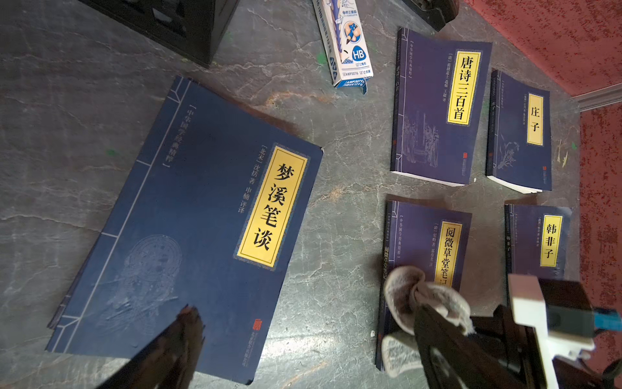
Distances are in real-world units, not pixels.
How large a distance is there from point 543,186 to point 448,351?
19.30 inches

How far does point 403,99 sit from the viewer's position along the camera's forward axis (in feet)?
0.942

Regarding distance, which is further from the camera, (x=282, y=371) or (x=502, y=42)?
(x=502, y=42)

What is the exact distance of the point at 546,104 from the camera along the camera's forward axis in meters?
0.416

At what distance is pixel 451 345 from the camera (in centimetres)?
7.2

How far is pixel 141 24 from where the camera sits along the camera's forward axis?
0.166 metres

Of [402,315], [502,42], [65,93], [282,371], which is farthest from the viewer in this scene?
[502,42]

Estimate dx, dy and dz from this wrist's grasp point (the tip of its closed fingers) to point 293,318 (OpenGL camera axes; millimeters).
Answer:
(-15, -67, -123)

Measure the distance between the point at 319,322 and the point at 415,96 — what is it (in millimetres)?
289

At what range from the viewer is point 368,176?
0.875 feet

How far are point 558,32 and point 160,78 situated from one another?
695mm

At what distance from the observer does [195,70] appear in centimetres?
19.1

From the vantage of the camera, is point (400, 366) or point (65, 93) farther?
point (400, 366)

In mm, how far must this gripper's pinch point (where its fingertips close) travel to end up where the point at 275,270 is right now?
87

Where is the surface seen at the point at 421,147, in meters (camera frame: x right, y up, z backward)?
(0.153, 0.057, -0.295)

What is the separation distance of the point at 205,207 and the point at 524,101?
56.1cm

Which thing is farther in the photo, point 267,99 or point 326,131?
point 326,131

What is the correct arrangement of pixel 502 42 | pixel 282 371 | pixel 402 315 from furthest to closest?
pixel 502 42, pixel 402 315, pixel 282 371

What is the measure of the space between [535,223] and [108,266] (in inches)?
24.02

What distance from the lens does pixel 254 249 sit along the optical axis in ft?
0.583

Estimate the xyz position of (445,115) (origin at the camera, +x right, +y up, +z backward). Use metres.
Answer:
(0.193, 0.103, -0.309)

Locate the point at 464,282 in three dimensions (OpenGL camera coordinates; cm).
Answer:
(24.1, -13.0, -33.7)

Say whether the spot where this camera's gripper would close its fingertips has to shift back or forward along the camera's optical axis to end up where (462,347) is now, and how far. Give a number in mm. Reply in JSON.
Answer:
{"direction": "back", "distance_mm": 26}

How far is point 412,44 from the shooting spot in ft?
0.971

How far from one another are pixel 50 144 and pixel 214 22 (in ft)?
0.450

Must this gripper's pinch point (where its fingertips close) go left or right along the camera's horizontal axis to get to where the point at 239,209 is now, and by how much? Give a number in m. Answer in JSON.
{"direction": "left", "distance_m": 0.056}

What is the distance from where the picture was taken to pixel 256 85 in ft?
0.698
